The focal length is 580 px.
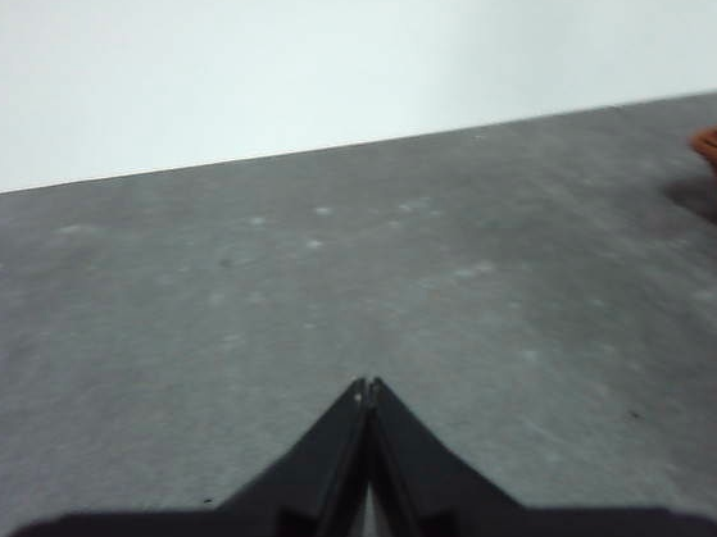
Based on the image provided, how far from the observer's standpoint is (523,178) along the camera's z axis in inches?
23.59

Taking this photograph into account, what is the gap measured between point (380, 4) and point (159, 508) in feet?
1.95

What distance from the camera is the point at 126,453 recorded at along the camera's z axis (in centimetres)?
30.9

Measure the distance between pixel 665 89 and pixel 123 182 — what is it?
0.72 metres

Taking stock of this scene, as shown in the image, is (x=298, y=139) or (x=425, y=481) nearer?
(x=425, y=481)

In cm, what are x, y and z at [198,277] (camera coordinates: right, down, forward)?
(-13.0, 0.7, 47.5)

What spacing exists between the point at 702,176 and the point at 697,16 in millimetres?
323

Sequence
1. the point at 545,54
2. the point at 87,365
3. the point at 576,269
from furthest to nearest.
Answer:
1. the point at 545,54
2. the point at 576,269
3. the point at 87,365

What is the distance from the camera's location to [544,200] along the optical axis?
21.64 inches

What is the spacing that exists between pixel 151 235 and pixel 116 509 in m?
0.33

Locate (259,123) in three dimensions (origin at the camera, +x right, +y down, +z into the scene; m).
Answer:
(-0.121, -0.178, 0.721)

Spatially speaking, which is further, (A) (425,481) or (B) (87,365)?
(B) (87,365)

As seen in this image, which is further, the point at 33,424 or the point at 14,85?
the point at 14,85

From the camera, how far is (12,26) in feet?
2.04

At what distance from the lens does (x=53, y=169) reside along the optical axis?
0.70 metres

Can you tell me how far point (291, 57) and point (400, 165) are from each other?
183mm

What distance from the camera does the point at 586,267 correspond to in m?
0.44

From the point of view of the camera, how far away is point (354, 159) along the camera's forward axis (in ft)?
2.31

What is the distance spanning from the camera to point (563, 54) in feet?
2.46

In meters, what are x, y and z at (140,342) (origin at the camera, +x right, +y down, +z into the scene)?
(-0.149, 0.051, 0.400)

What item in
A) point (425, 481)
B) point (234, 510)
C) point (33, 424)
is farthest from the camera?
point (33, 424)

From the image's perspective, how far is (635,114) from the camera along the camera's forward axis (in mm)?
751

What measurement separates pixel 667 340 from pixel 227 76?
0.55 metres
